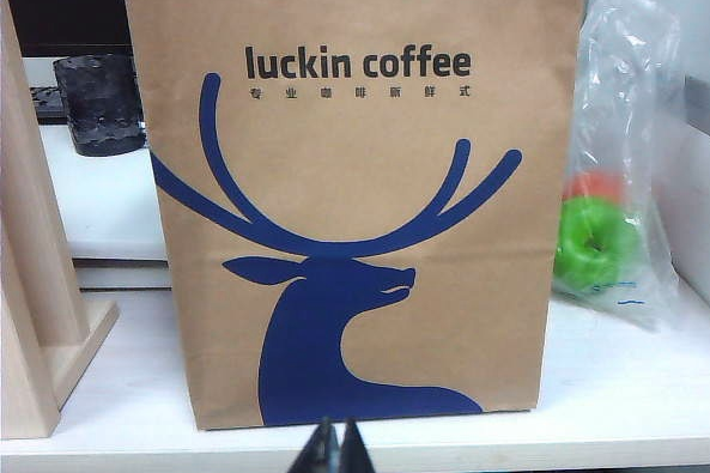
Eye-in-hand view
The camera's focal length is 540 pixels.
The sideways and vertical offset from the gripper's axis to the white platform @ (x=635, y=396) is 169 mm to the right and 215 mm down.
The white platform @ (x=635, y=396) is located 333 mm from the end effector's fingertips.
